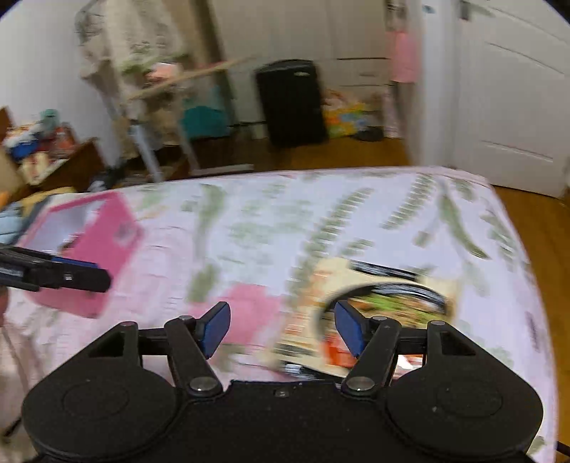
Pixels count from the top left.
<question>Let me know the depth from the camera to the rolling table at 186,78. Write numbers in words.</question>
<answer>three feet</answer>
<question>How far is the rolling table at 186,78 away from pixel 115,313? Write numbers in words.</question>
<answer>three feet</answer>
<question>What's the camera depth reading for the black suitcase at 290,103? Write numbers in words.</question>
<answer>five feet</answer>
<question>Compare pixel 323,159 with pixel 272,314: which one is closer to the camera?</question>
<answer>pixel 272,314</answer>
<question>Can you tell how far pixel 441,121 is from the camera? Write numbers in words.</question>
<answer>three feet</answer>
